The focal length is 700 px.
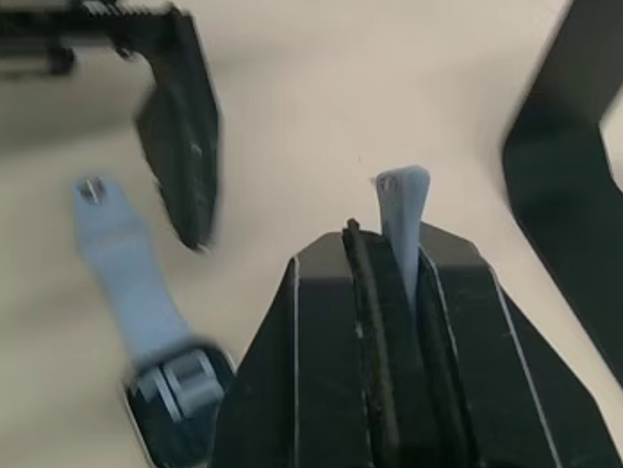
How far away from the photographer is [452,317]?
7.0 cm

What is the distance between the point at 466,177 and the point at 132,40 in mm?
155

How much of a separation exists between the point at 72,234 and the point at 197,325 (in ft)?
0.20

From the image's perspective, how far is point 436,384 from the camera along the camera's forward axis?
0.217ft

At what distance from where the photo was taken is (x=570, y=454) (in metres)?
0.06

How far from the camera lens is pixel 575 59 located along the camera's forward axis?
23.8 cm

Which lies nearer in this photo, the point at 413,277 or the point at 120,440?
the point at 413,277

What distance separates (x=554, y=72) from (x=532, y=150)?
1.77 inches

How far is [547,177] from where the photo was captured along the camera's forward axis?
28.6 cm

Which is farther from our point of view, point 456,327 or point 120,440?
point 120,440

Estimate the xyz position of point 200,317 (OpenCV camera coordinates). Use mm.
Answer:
(-38, 28, 247)

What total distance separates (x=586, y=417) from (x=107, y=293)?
8.15 inches

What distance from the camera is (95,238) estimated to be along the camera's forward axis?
0.859 ft

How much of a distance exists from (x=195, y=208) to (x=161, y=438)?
69 millimetres

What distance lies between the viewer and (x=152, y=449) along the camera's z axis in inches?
8.17

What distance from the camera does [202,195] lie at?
0.618 feet

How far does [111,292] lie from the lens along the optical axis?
250mm

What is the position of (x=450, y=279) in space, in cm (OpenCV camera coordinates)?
(1.4, 0.5, 7.5)

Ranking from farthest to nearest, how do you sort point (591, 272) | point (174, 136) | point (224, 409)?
point (591, 272)
point (174, 136)
point (224, 409)

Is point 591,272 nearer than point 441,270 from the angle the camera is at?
No

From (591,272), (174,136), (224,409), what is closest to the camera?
(224,409)

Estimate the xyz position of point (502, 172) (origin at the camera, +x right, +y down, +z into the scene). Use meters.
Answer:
(0.082, -0.027, 0.304)
